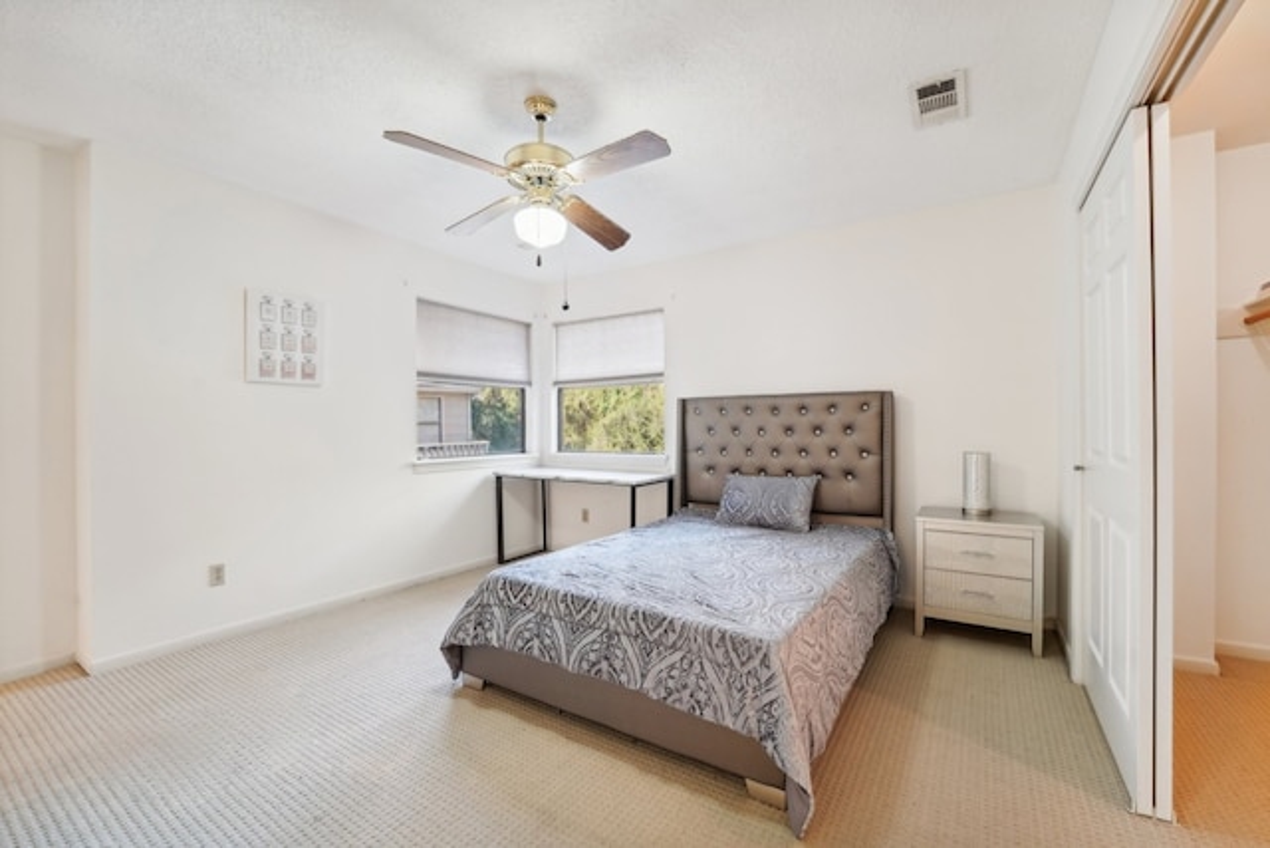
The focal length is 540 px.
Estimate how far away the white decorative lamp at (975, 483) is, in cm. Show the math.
Opposite edges: (976, 450), (976, 515)
Actual size ≈ 34.1 cm
Size in the image = 515 − 450 = 65 px
Distance from the camera = focal length × actual size / size in the image = 540 × 34.1 / 65 = 283.3 cm
